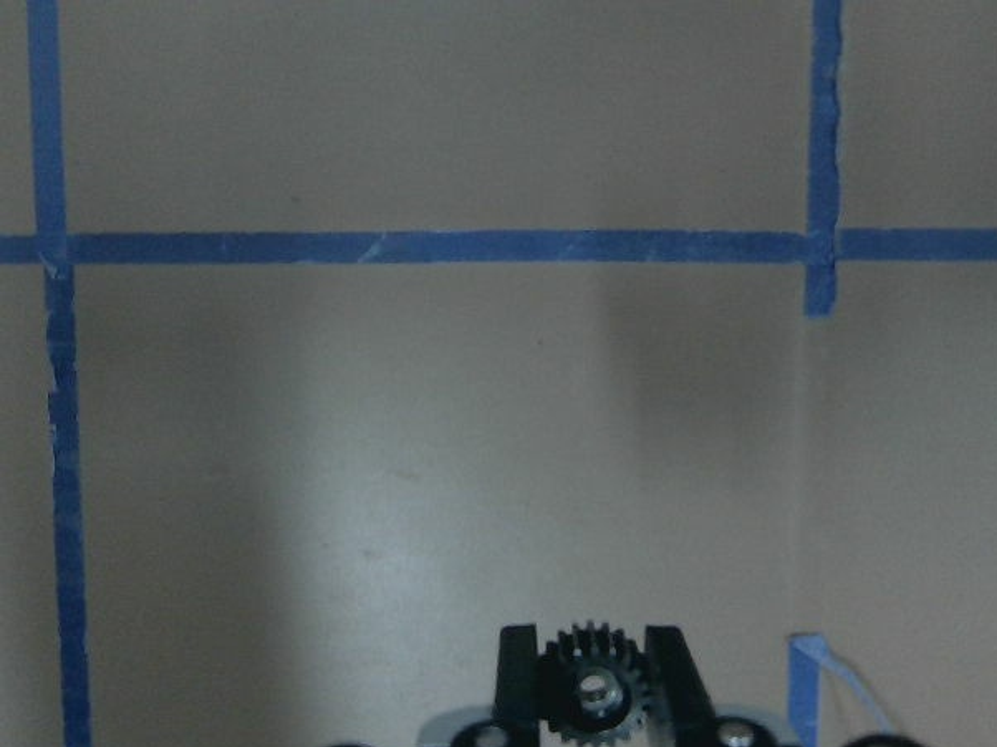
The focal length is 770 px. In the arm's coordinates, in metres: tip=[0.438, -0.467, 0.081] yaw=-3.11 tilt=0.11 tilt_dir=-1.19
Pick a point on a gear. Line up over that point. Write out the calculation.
Gear: at (593, 683)
Where the gripper would land: (590, 674)
Offset right in the image ≈ 0.000 m
Offset up in the image ≈ 0.000 m
Image right, in the arm's axes = (cos(yaw), sin(yaw)) = (cos(-3.11), sin(-3.11)) = (-1.000, -0.032)
Image up, in the arm's axes = (-sin(yaw), cos(yaw)) = (0.032, -1.000)
Move = offset right · image right + offset up · image up = 0.000 · (-1.000, -0.032) + 0.000 · (0.032, -1.000) = (0.000, 0.000) m
Goal = tip + move = (0.438, -0.467) + (0.000, 0.000) = (0.438, -0.467) m
Length of the move = √(0.000² + 0.000²) = 0.000 m
Already lined up (within 0.02 m)? 0.000 < 0.02, so yes
